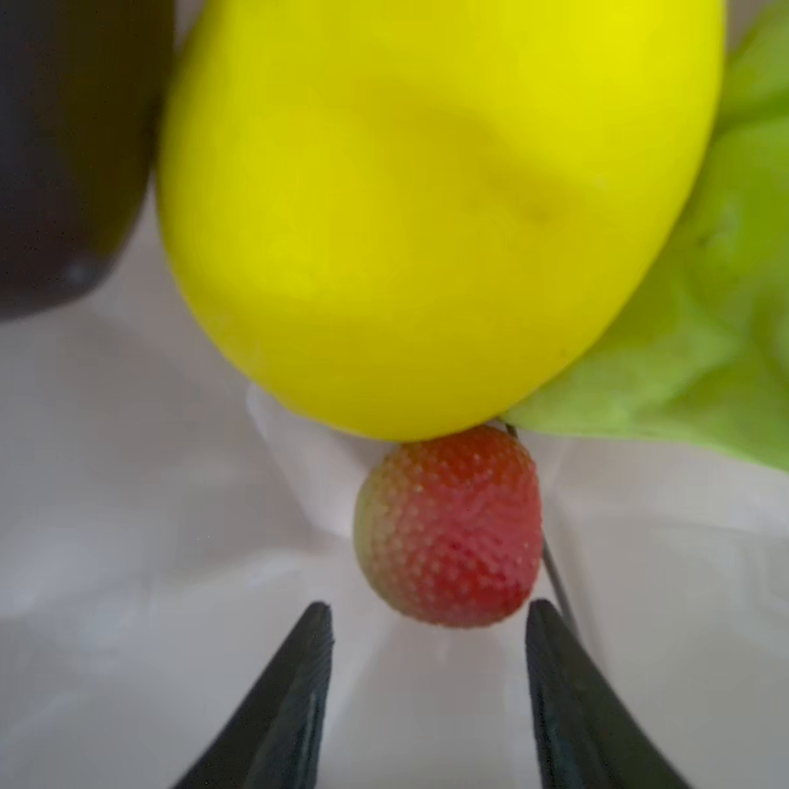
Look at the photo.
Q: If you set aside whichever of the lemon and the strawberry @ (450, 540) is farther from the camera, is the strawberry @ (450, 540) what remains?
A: No
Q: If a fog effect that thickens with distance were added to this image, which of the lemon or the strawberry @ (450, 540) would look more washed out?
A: The strawberry
